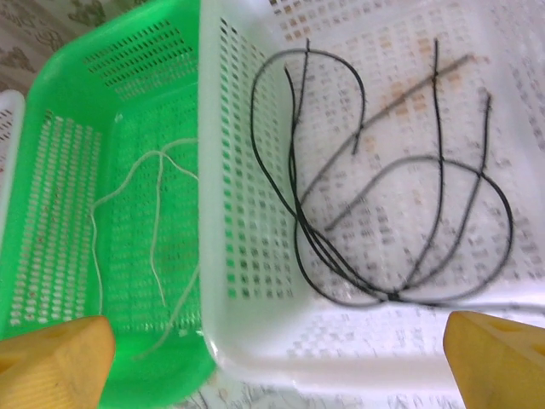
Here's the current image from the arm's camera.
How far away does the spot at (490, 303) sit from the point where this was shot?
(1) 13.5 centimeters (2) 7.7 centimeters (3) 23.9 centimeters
(3) 23.9 centimeters

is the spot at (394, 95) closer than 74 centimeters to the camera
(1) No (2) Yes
(2) Yes

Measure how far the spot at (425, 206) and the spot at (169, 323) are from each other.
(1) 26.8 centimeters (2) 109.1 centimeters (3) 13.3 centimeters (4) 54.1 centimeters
(1) 26.8 centimeters

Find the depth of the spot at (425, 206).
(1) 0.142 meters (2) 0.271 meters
(2) 0.271 meters

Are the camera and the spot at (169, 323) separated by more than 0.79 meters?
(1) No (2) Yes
(1) No

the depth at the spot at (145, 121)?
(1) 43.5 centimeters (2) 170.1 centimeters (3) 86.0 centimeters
(1) 43.5 centimeters

